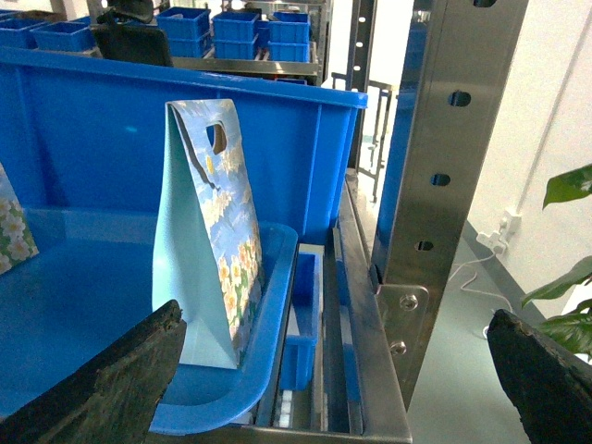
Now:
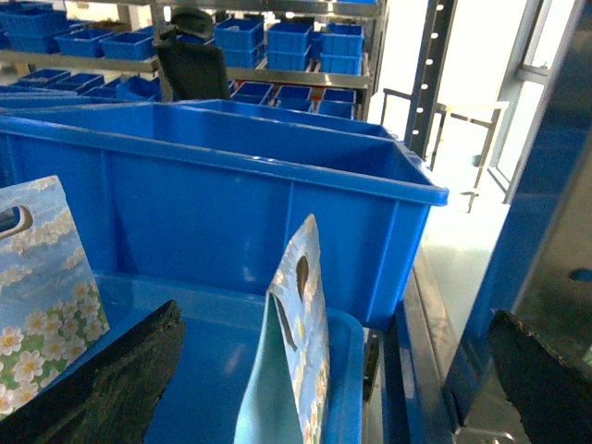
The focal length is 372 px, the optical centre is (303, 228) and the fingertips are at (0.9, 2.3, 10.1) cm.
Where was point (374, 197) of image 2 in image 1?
[298, 104]
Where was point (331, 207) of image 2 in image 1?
[259, 118]
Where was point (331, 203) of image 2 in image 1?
[259, 114]
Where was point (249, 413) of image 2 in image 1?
[165, 253]
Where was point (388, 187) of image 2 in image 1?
[309, 91]
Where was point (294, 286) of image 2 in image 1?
[201, 125]
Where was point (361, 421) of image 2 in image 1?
[288, 291]
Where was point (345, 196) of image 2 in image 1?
[271, 107]
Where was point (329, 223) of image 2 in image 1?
[259, 135]
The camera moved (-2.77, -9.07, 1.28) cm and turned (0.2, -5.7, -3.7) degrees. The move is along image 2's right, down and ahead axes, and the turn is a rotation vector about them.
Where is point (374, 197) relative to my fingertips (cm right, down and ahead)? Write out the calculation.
Match in image 1: (298, 104)
Lens distortion: small
With the camera's turn undone = (298, 104) rotated by (-0.2, 5.7, 3.7) degrees = (343, 106)
Disparity in y = 106 - 197 = -91 px
Pixels from centre = 106 - 228 = -122 px
Depth = (focal length * move down - pixels from centre * move ahead) / disparity = (372 * (-9.07) - (-122) * 1.28) / (-91) = (-3374.04 - (-156.16)) / (-91) = -3217.88 / (-91) = 35.4 cm
Right of the camera = (x - centre x) * depth / focal length = (374 - 303) * 35.4 / 372 = 6.8 cm
Down from the camera = (y - centre y) * depth / focal length = (197 - 228) * 35.4 / 372 = -2.9 cm
Offset = (right, down, depth) - fingertips = (6.8, -2.9, 35.4) - (0.9, 2.3, 10.1) = (5.9, -5.2, 25.3) cm
Would closing now pinch that exact spot? no
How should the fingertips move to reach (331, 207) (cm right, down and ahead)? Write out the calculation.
Match in image 1: (259, 118)
Lens distortion: small
With the camera's turn undone = (259, 118) rotated by (-0.2, 5.7, 3.7) degrees = (303, 119)
Disparity in y = 119 - 207 = -88 px
Pixels from centre = 119 - 228 = -109 px
Depth = (focal length * move down - pixels from centre * move ahead) / disparity = (372 * (-9.07) - (-109) * 1.28) / (-88) = (-3374.04 - (-139.52)) / (-88) = -3234.52 / (-88) = 36.8 cm
Right of the camera = (x - centre x) * depth / focal length = (331 - 303) * 36.8 / 372 = 2.8 cm
Down from the camera = (y - centre y) * depth / focal length = (207 - 228) * 36.8 / 372 = -2.1 cm
Offset = (right, down, depth) - fingertips = (2.8, -2.1, 36.8) - (0.9, 2.3, 10.1) = (1.9, -4.4, 26.7) cm
Would closing now pinch that exact spot? no
